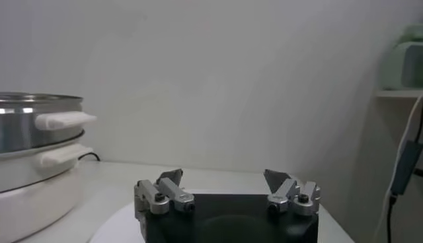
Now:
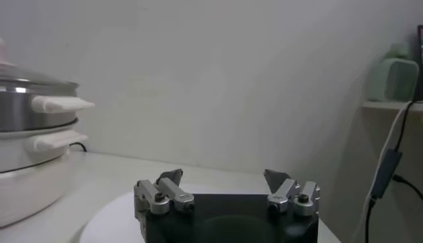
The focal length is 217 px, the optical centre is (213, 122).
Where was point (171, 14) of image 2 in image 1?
[170, 19]
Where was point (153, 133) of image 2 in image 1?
[161, 138]
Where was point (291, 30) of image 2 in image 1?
[294, 23]
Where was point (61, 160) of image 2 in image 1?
[70, 173]
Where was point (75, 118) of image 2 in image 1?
[82, 130]
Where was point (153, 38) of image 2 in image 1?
[155, 45]
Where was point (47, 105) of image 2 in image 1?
[49, 123]
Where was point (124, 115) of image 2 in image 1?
[132, 123]
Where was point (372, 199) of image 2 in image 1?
[392, 196]
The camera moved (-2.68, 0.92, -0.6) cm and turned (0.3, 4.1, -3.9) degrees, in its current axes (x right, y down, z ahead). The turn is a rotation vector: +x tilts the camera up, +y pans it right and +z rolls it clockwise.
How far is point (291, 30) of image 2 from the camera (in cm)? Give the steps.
In image 1: (294, 23)
Lens distortion: small
With the camera's turn undone = (294, 23) rotated by (-0.3, -4.1, 3.9) degrees = (283, 32)
Disparity in x = 283 - 291 = -8 px, too small to triangulate
Depth by eye: about 64.6 cm
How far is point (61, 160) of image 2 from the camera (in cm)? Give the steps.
In image 1: (70, 173)
Lens distortion: small
With the camera's turn undone = (70, 173) rotated by (-0.3, -4.1, 3.9) degrees = (43, 166)
Disparity in x = 43 - 61 = -18 px
Pixels from centre = 43 - 213 = -170 px
Depth = (focal length * move right - pixels from centre * move ahead) / disparity = (217 * (-2.68) - (-170) * (-0.6)) / (-18) = (-581.56 - 102) / (-18) = -683.56 / (-18) = 38.0 cm
